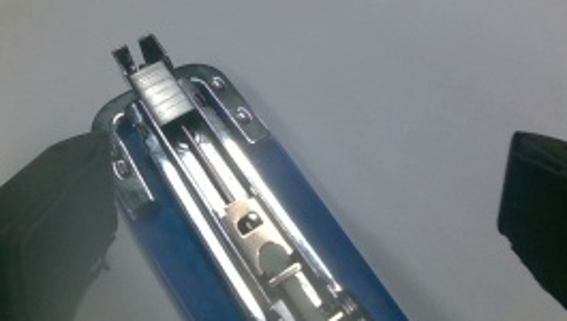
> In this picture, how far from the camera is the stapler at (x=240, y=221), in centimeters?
Close to 12.5 centimeters.
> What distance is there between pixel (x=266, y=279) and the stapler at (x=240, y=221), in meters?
Around 0.017 meters, point to point.
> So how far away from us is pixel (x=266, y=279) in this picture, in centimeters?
I'd say 11.7 centimeters.
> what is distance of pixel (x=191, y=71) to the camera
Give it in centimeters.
That's 16.9 centimeters.
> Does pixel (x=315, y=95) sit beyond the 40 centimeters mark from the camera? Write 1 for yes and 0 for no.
0
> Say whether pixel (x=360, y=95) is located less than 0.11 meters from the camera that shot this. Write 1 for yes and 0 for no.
0
